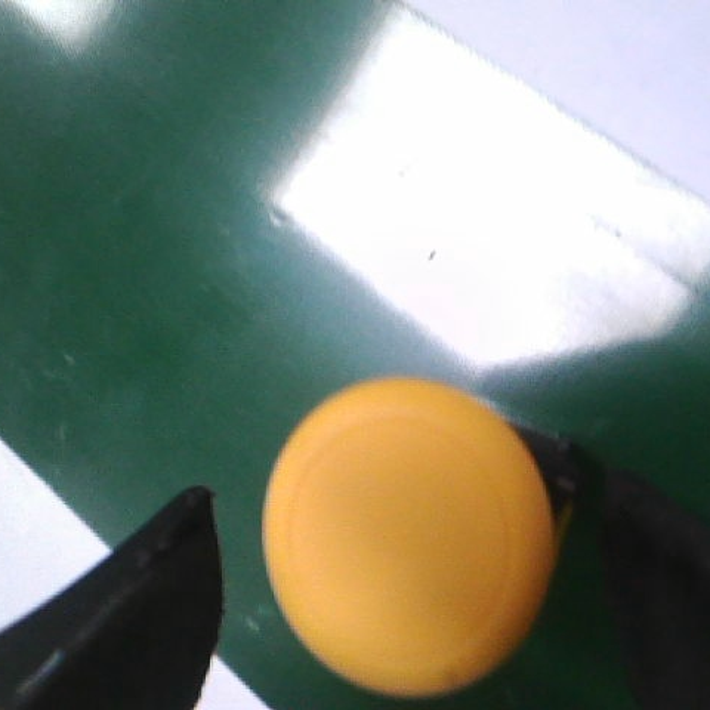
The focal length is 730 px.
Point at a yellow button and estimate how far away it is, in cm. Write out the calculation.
Position in the image: (408, 528)
Endpoints: (270, 582), (543, 491)
Span in pixels = sqrt((543 - 270)^2 + (582 - 491)^2) = 288 px
Actual span: about 4.3 cm
Distance from the camera = focal length * actual span / span in pixels = 730 * 4.3 / 288 = 10.9 cm
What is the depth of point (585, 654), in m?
0.155
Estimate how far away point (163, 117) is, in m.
0.192
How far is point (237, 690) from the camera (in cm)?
24.8
